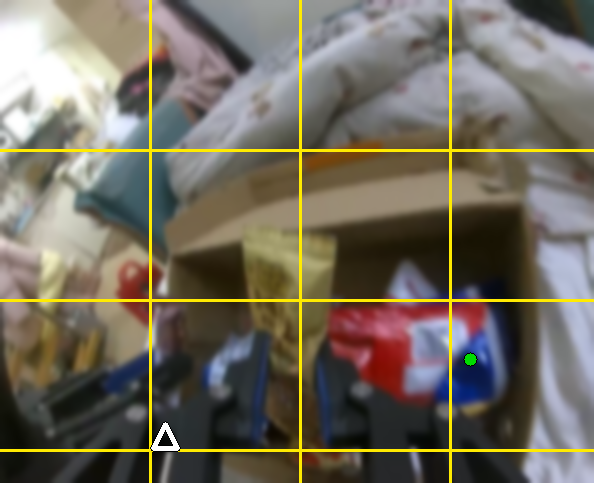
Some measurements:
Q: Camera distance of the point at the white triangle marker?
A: 56 mm
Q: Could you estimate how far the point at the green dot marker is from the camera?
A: 142 mm
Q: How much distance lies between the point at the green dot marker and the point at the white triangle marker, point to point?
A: 173 mm
